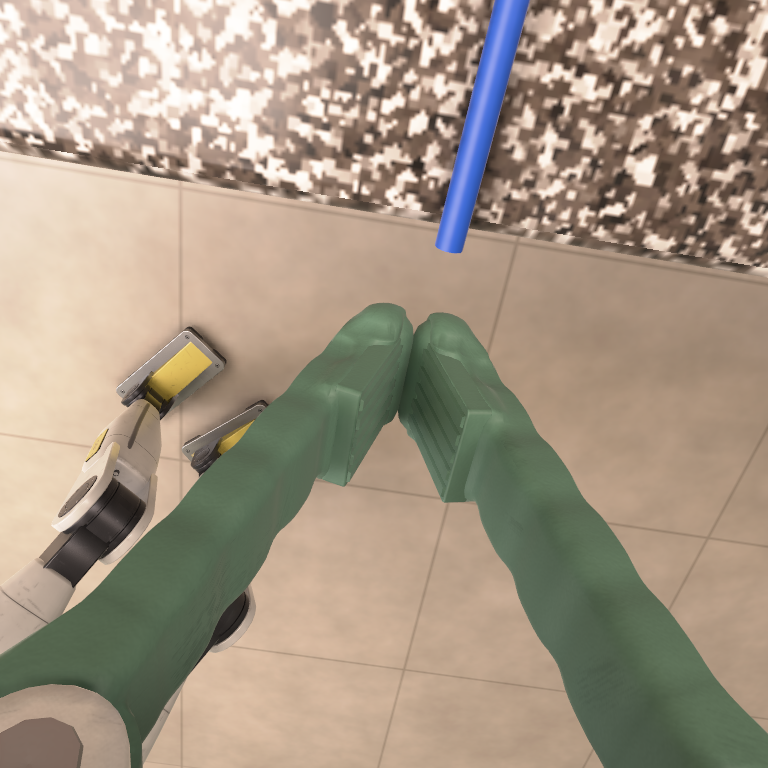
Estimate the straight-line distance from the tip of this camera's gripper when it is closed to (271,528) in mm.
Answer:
72

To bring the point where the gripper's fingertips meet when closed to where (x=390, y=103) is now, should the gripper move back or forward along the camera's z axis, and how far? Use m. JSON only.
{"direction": "forward", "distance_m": 0.078}

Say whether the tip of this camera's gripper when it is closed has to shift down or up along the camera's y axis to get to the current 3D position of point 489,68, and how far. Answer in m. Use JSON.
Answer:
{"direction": "up", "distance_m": 0.107}

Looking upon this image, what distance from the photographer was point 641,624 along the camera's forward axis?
0.313ft

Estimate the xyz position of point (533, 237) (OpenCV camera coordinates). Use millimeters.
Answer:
(64, -63, 285)

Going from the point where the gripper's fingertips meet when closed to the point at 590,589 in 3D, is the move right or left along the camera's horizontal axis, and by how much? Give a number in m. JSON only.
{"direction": "right", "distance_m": 0.026}

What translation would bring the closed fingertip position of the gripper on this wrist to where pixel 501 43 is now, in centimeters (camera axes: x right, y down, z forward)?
(3.5, -11.3, 5.6)

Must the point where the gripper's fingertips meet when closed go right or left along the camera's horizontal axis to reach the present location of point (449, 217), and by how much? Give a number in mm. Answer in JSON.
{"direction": "right", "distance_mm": 20}

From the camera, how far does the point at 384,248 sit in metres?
1.193

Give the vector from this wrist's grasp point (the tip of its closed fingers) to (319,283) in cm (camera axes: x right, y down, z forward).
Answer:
(-12.6, -18.1, 105.6)

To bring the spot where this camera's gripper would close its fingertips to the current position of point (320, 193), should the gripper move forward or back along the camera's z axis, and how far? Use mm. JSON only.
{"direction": "forward", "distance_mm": 98}

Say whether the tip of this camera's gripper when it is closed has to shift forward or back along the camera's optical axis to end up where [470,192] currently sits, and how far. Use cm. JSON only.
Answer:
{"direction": "forward", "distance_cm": 8.2}

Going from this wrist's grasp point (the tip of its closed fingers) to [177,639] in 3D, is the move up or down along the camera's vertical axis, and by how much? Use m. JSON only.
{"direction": "down", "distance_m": 0.041}

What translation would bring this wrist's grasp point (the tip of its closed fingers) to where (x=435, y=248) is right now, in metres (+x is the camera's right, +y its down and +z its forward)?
(0.087, -0.238, 1.013)

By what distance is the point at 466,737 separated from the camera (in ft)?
6.306

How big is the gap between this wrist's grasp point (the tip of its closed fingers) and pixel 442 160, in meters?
0.122

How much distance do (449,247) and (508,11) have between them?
0.281ft

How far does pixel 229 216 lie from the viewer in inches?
46.28
